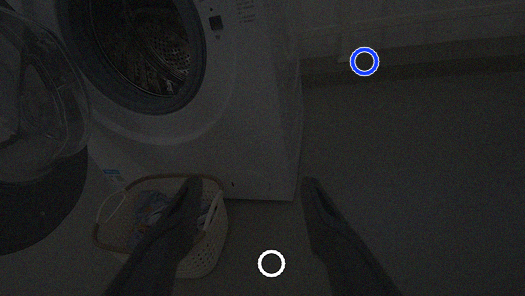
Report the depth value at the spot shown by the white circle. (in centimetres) Approximately 54.5 centimetres
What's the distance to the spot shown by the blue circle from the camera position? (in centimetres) Approximately 121.4 centimetres
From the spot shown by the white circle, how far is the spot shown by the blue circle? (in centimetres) Approximately 104.2 centimetres
